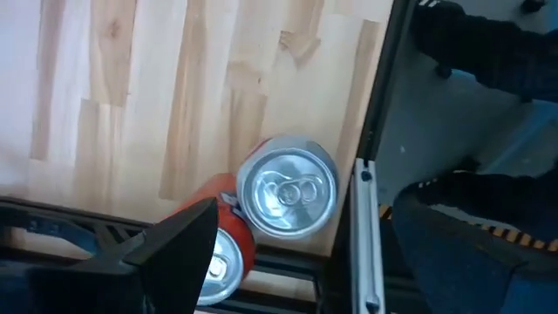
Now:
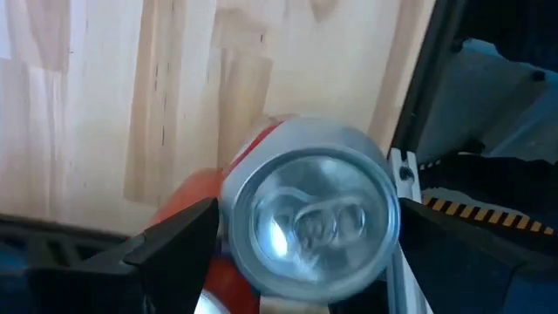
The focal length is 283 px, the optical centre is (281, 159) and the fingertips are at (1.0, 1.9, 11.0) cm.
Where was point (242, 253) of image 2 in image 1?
[248, 210]
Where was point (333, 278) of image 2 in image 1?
[300, 226]
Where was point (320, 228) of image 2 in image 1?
[291, 195]
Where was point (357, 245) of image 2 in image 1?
[313, 206]
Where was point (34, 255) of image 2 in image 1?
[99, 234]
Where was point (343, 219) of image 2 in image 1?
[304, 190]
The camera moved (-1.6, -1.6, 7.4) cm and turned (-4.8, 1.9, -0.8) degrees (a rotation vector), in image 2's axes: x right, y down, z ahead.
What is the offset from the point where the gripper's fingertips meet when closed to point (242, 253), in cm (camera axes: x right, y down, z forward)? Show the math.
In image 1: (248, 210)
Lens distortion: small
Corrected for the turn = (248, 210) rotated by (4.8, -1.9, 0.8) degrees = (238, 185)
Shift in y = 185 - 253 = -68 px
Pixels from centre = 185 - 159 = 26 px
Depth = (focal length · move down - pixels from centre · move ahead) / shift = (283 · (-1.6) - 26 · 7.4) / (-68) = (-452.8 - 192.4) / (-68) = -645.2 / (-68) = 9.5 cm
Right of the camera = (x - centre x) · depth / focal length = (242 - 281) · 9.5 / 283 = -1.3 cm
Down from the camera = (y - centre y) · depth / focal length = (253 - 159) · 9.5 / 283 = 3.2 cm
Offset = (right, down, depth) - fingertips = (-1.3, 3.2, 9.5) - (1.0, 1.9, 11.0) = (-2.3, 1.3, -1.5) cm
Is that point where the fingertips would close? maybe
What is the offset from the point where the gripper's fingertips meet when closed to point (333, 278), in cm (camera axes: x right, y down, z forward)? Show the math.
In image 1: (300, 226)
Lens distortion: small
Corrected for the turn = (300, 226) rotated by (4.8, -1.9, 0.8) degrees = (290, 201)
Shift in y = 201 - 278 = -77 px
Pixels from centre = 201 - 159 = 42 px
Depth = (focal length · move down - pixels from centre · move ahead) / shift = (283 · (-1.6) - 42 · 7.4) / (-77) = (-452.8 - 310.8) / (-77) = -763.6 / (-77) = 9.9 cm
Right of the camera = (x - centre x) · depth / focal length = (333 - 281) · 9.9 / 283 = 1.8 cm
Down from the camera = (y - centre y) · depth / focal length = (278 - 159) · 9.9 / 283 = 4.2 cm
Offset = (right, down, depth) - fingertips = (1.8, 4.2, 9.9) - (1.0, 1.9, 11.0) = (0.8, 2.3, -1.1) cm
Is that point where the fingertips would close? maybe
